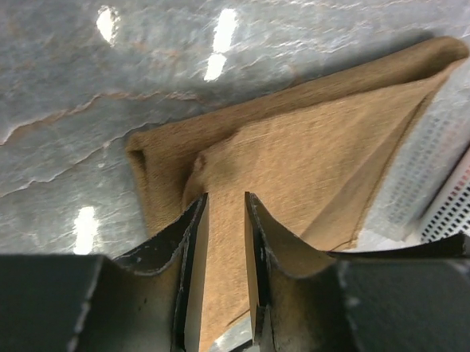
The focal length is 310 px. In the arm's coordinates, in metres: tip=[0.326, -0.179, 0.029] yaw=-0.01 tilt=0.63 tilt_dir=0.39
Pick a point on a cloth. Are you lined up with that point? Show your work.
Cloth: at (312, 146)
Where the gripper would land if it went straight down: (213, 189)
Error right in the picture ≈ 0.068 m
Error up in the picture ≈ 0.000 m
Picture right, in the arm's axes = (cos(yaw), sin(yaw)) = (cos(-0.01), sin(-0.01)) = (1.000, -0.010)
Picture up, in the arm's axes = (-sin(yaw), cos(yaw)) = (0.010, 1.000)
Move = error right × picture right + error up × picture up = 0.068 × (1.000, -0.010) + 0.000 × (0.010, 1.000) = (0.068, -0.001) m
Target = tip + move = (0.326, -0.179) + (0.068, -0.001) = (0.394, -0.180) m
Length of the move = √(0.068² + (-0.001)²) = 0.068 m
Lined up (within 0.02 m)? 0.068 ≥ 0.02, so no
